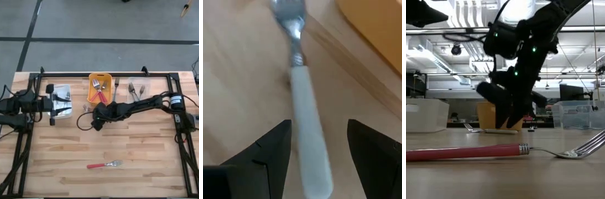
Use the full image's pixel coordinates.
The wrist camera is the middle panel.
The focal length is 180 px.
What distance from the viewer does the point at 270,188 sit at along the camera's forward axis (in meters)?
0.062

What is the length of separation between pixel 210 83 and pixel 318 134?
0.084 m

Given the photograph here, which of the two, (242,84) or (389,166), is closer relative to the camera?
(389,166)

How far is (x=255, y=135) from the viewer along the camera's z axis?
123mm

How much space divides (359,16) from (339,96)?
0.170ft

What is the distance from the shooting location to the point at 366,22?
0.106m

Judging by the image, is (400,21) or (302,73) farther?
(302,73)

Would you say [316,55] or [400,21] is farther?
[316,55]

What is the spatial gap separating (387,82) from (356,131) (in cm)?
5.4

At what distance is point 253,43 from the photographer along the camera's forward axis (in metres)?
0.134

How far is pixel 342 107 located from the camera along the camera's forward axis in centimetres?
12.4

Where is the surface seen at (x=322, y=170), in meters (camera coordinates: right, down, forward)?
(0.012, 0.044, 0.111)

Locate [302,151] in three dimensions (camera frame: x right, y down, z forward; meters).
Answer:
(0.000, 0.033, 0.114)

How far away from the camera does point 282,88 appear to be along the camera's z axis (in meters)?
0.127

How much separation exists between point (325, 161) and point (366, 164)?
0.035 metres

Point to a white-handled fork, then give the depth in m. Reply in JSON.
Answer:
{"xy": [306, 130], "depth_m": 0.115}

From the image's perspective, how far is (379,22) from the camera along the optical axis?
0.095 metres

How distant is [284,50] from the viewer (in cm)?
13.2
